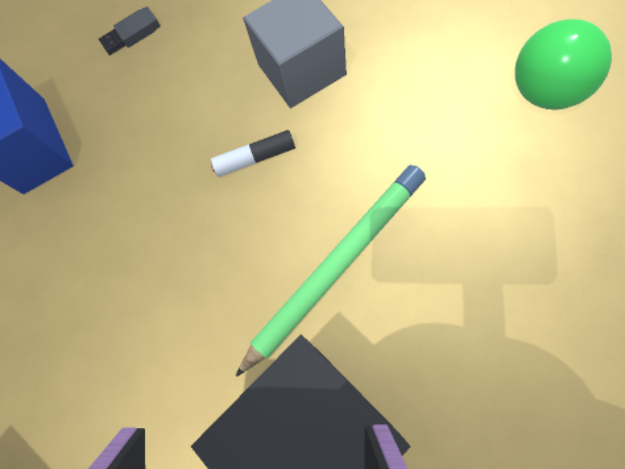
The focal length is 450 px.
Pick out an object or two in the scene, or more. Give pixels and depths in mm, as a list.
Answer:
- ball (563, 63): 203 mm
- USB stick (129, 30): 276 mm
- cube (297, 44): 221 mm
- battery (252, 153): 235 mm
- block (294, 451): 139 mm
- pen (332, 268): 209 mm

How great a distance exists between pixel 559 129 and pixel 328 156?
116 mm

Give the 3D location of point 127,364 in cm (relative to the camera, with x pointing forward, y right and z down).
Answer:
(21.5, -9.0, 6.3)

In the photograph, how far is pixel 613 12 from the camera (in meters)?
0.250

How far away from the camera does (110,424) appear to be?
207 mm

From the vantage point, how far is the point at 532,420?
7.44 inches

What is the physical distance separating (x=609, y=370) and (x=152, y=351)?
204 millimetres

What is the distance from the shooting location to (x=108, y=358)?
217mm

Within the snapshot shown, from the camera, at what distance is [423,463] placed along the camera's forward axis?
18.8 centimetres

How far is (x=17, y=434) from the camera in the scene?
0.688 feet

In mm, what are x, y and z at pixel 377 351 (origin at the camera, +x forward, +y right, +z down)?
(205, 29, 53)

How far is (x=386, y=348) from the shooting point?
20.5 cm

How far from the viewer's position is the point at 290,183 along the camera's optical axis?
238mm
